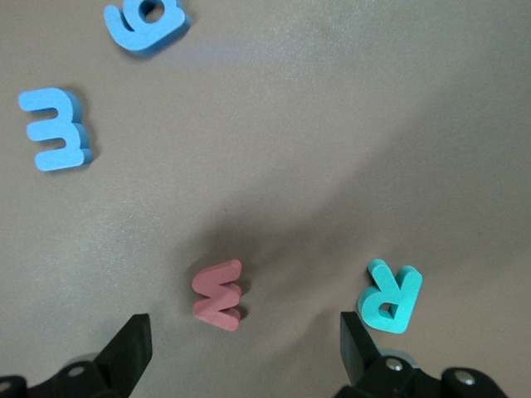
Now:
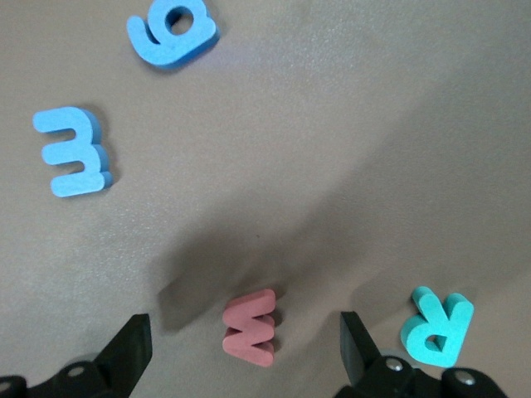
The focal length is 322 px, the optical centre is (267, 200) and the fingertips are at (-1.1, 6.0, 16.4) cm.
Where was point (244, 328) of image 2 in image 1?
[211, 294]
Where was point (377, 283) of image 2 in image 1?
[337, 258]
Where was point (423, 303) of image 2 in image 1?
[376, 272]
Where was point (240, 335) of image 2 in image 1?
[208, 301]
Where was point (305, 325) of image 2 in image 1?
[270, 294]
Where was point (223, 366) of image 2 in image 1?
[193, 331]
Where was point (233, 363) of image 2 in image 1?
[202, 327]
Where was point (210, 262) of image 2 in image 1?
[182, 233]
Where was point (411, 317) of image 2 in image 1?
[367, 287]
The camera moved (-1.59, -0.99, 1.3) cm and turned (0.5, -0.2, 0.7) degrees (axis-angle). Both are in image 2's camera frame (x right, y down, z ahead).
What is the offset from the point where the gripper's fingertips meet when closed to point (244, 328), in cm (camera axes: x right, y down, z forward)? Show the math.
In image 1: (211, 294)
Lens distortion: small
Without the rotation = (211, 294) rotated by (-0.5, 0.2, -0.7) degrees = (213, 298)
Shift in x = 213 - 244 = -31 px
Pixels from centre = 213 - 267 = -54 px
Depth = (focal length * move right - pixels from centre * move ahead) / shift = (322 * (-1.59) - (-54) * 1.3) / (-31) = (-511.98 - (-70.2)) / (-31) = -441.78 / (-31) = 14.3 cm
Right of the camera = (x - centre x) * depth / focal length = (244 - 267) * 14.3 / 322 = -1.0 cm
Down from the camera = (y - centre y) * depth / focal length = (328 - 200) * 14.3 / 322 = 5.7 cm
From the fingertips = (right, down, depth) - fingertips = (-1.0, 5.7, 14.3) - (-1.1, 6.0, 16.4) = (0.1, -0.3, -2.1) cm
If I closed now, would that point be between the fingertips? yes
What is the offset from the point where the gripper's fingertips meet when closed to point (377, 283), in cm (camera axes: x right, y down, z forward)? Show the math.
In image 1: (337, 258)
Lens distortion: small
Without the rotation = (337, 258) rotated by (-0.5, 0.2, -0.7) degrees = (339, 260)
Shift in x = 339 - 377 = -38 px
Pixels from centre = 339 - 267 = 72 px
Depth = (focal length * move right - pixels from centre * move ahead) / shift = (322 * (-1.59) - 72 * 1.3) / (-38) = (-511.98 - 93.6) / (-38) = -605.58 / (-38) = 15.9 cm
Right of the camera = (x - centre x) * depth / focal length = (377 - 267) * 15.9 / 322 = 5.4 cm
Down from the camera = (y - centre y) * depth / focal length = (283 - 200) * 15.9 / 322 = 4.1 cm
From the fingertips = (right, down, depth) - fingertips = (5.4, 4.1, 15.9) - (-1.1, 6.0, 16.4) = (6.5, -1.9, -0.5) cm
If I closed now, would that point be between the fingertips? no
